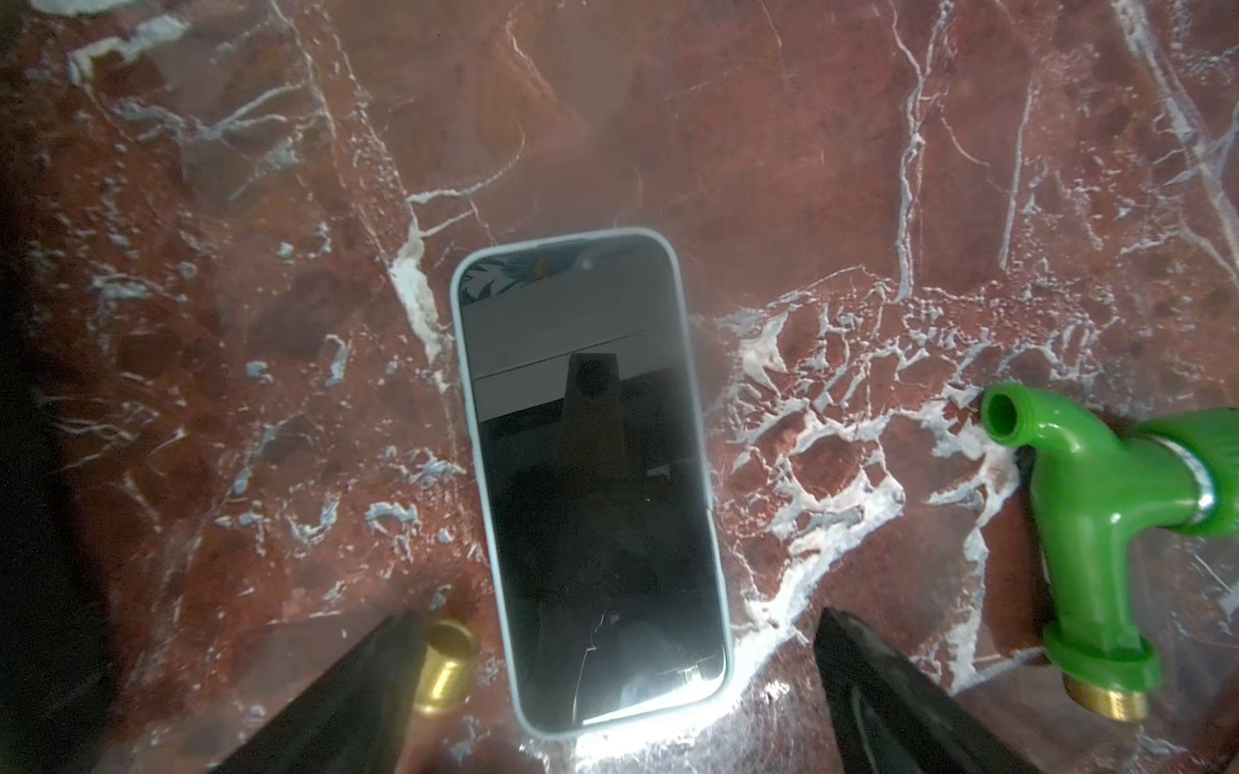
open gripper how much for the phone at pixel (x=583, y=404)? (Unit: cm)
7.5 centimeters
